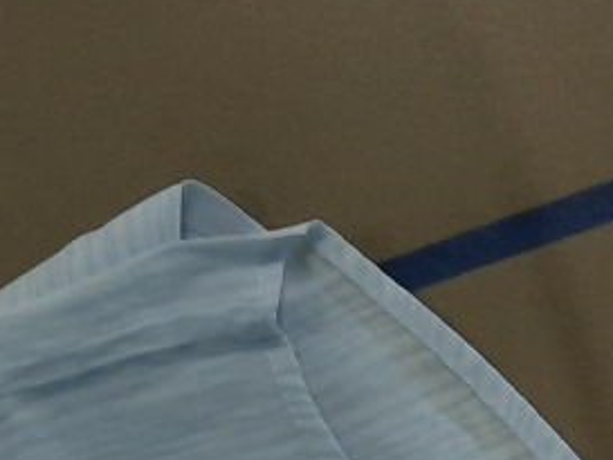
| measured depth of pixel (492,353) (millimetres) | 262 |
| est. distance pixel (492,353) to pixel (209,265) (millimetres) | 75 |
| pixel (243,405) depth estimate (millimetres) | 266 |
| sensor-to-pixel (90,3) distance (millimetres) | 283 |
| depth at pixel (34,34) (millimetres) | 284 |
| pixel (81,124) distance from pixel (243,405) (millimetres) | 87 |
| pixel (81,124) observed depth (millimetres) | 279 |
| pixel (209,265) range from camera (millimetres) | 267 |
